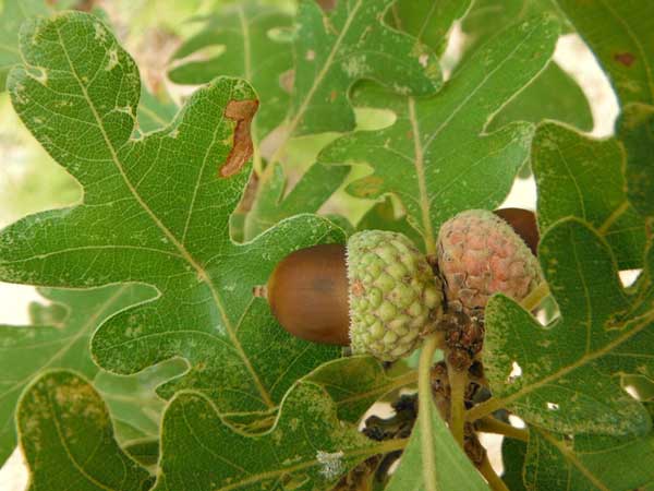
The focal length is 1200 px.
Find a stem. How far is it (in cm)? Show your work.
Position in the image: (457, 402)
Edge pixels: (457, 370), (461, 447)
Span in the image = √((461 − 457)² + (447 − 370)²) = 77 px
True span ≈ 1.2 cm
Depth = focal length × true span ÷ span in the image = 1200 × 1.2 ÷ 77 = 18.7 cm
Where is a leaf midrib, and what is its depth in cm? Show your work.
Position in the image: (169, 232)
Edge pixels: (58, 30), (274, 406)
Span in the image = √((274 − 58)² + (406 − 30)²) = 434 px
True span ≈ 6.9 cm
Depth = focal length × true span ÷ span in the image = 1200 × 6.9 ÷ 434 = 19.1 cm
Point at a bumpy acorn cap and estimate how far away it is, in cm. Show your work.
Position in the image: (389, 294)
Edge pixels: (383, 231), (396, 358)
Span in the image = √((396 − 383)² + (358 − 231)²) = 128 px
True span ≈ 1.9 cm
Depth = focal length × true span ÷ span in the image = 1200 × 1.9 ÷ 128 = 17.8 cm
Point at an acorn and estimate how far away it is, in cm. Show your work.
Position in the image: (359, 294)
Edge pixels: (267, 289), (441, 298)
Span in the image = √((441 − 267)² + (298 − 289)²) = 174 px
True span ≈ 2.7 cm
Depth = focal length × true span ÷ span in the image = 1200 × 2.7 ÷ 174 = 18.6 cm
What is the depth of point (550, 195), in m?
0.162
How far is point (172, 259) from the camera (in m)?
0.189
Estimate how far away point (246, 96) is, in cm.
17.9
